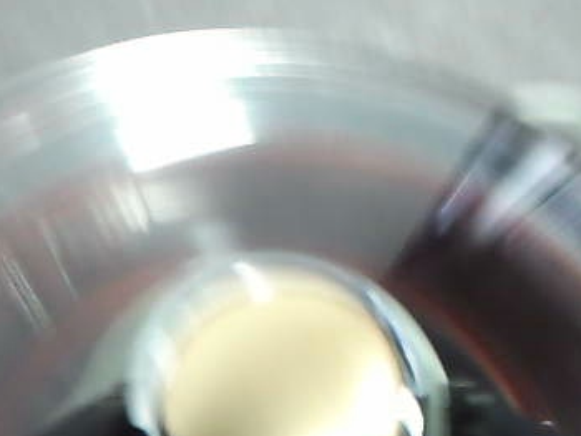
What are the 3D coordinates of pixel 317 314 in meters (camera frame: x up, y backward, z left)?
(-0.017, -0.131, -0.005)

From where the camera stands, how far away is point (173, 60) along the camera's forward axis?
22.6 cm

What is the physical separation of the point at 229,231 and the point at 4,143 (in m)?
0.067

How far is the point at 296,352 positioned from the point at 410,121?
0.116 meters

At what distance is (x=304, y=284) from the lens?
0.134 metres

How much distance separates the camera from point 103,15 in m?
0.411

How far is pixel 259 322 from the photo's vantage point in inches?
5.09

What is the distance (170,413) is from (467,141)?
13.6 cm

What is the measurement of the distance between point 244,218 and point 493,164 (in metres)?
0.074

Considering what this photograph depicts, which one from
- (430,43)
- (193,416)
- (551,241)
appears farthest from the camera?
(430,43)

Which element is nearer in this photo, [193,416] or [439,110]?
[193,416]

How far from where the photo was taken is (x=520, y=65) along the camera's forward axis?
40.9 centimetres

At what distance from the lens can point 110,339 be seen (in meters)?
0.210

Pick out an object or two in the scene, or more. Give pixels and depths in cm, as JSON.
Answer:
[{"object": "knob", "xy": [283, 398], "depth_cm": 12.2}]

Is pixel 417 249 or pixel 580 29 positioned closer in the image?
pixel 417 249

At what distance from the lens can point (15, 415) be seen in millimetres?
210

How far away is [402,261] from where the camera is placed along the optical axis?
22.4 centimetres

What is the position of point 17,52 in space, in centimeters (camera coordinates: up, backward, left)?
(8.6, -39.7, 14.1)
